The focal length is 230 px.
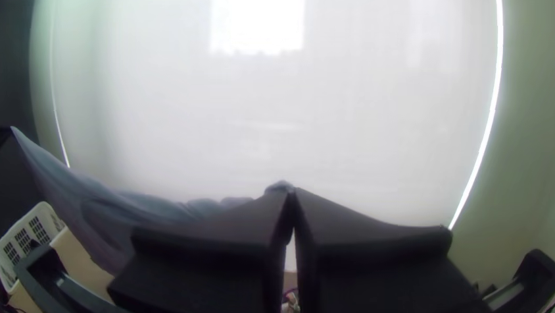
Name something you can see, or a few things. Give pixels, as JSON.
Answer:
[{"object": "t-shirt", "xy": [141, 214]}]

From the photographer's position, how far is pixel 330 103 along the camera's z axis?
1.760 feet

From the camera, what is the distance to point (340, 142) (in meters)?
0.574

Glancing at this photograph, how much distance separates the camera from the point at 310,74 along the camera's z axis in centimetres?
51.6

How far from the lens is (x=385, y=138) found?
550 millimetres

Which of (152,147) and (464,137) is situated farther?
(152,147)

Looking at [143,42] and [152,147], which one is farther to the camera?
[152,147]

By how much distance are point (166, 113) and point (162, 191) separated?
29.6 cm

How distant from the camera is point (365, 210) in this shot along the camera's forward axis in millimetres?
651

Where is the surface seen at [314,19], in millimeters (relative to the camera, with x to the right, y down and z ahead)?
(85, -323, 459)

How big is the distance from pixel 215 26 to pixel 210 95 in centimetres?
18.7

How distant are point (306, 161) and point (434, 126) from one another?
379 millimetres

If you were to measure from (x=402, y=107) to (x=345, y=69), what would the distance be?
0.182 meters

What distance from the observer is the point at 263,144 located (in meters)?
0.609

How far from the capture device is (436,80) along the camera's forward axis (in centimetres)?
46.3

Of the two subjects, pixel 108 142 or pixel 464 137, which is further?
pixel 108 142

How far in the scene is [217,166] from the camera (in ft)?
2.161

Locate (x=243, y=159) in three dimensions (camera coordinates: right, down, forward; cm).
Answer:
(-9.6, 1.0, 63.6)
